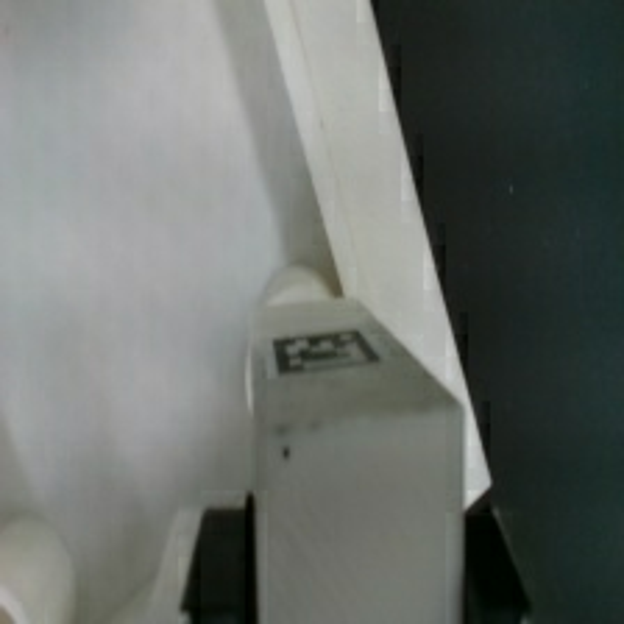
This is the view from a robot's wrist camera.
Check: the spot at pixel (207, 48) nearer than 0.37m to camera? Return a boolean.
true
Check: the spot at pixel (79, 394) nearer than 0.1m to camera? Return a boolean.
false
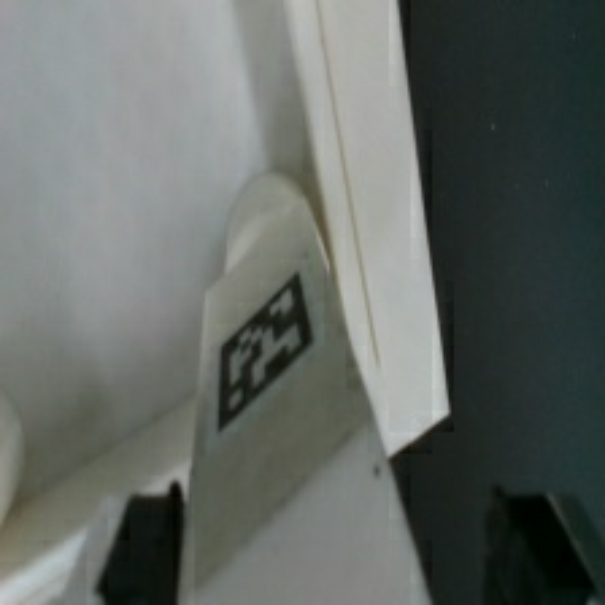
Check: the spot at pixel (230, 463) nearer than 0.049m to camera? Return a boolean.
false
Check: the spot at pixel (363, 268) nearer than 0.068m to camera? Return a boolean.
false
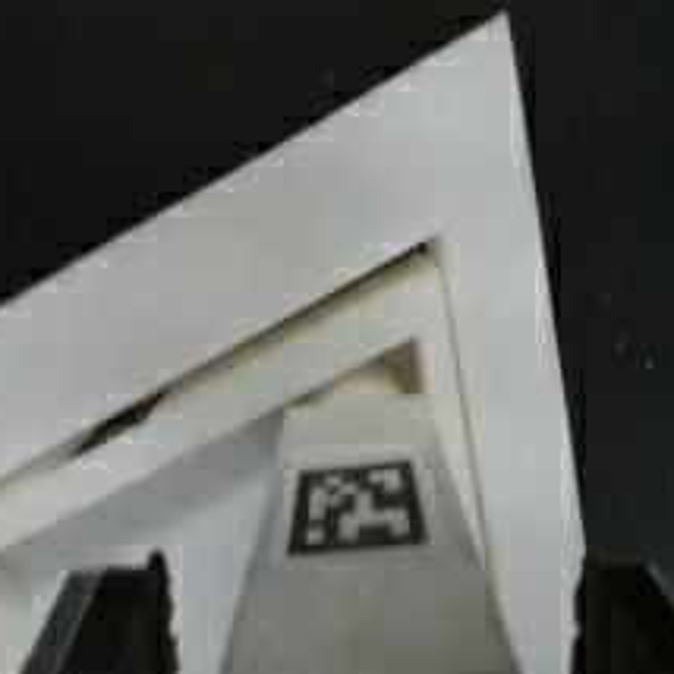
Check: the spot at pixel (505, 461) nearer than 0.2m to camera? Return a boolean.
true
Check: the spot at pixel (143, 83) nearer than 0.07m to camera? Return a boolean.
false
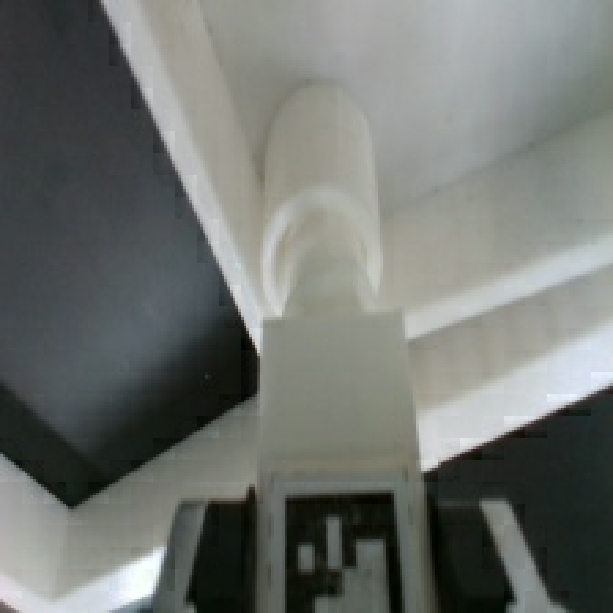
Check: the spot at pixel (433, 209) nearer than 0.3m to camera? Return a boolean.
true
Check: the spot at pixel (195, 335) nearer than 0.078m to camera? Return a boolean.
false
